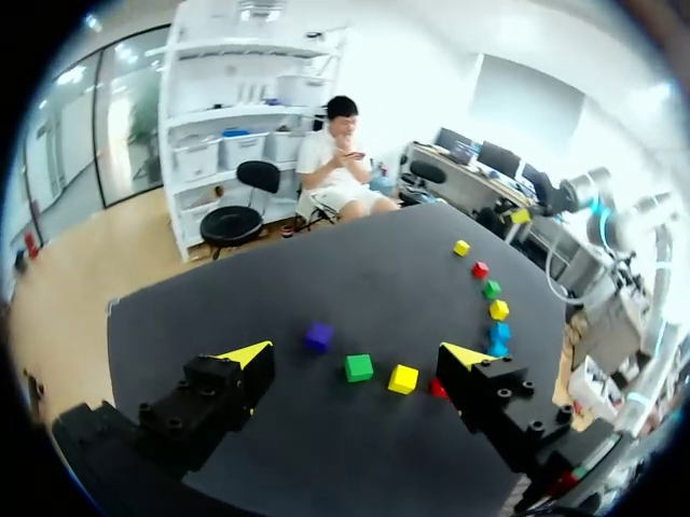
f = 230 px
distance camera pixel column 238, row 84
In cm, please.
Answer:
92.4
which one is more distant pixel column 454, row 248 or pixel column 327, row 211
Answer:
pixel column 327, row 211
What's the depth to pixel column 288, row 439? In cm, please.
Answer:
20.7
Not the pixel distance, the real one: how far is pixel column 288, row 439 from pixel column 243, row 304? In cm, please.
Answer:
23.1
